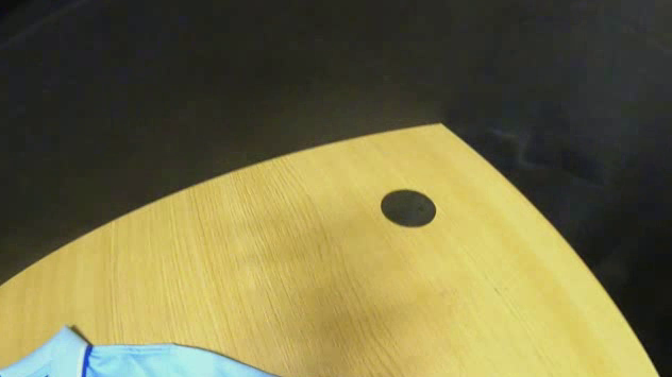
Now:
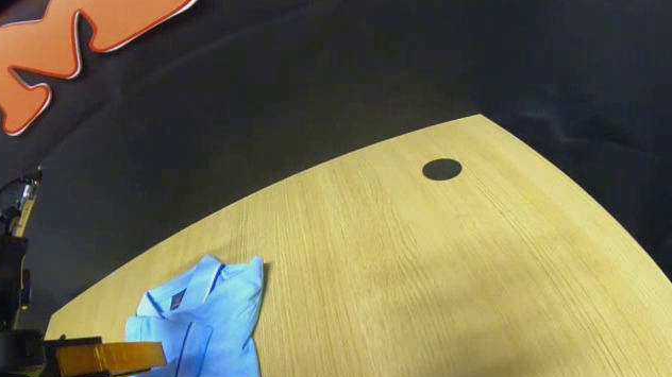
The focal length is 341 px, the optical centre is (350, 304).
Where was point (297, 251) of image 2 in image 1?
[202, 330]
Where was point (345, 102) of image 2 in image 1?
[279, 84]
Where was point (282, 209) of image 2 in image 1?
[165, 245]
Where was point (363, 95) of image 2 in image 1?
[308, 77]
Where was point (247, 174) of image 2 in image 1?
[113, 185]
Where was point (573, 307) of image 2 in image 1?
out of view
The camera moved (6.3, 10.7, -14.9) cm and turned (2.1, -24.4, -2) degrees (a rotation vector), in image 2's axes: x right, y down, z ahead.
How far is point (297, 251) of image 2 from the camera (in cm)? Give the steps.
Same point in image 1: (202, 330)
Lens distortion: too large to triangulate
Depth ≈ 41.8 cm
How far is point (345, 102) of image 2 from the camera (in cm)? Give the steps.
Same point in image 1: (279, 84)
Lens distortion: too large to triangulate
Depth ≈ 42.0 cm
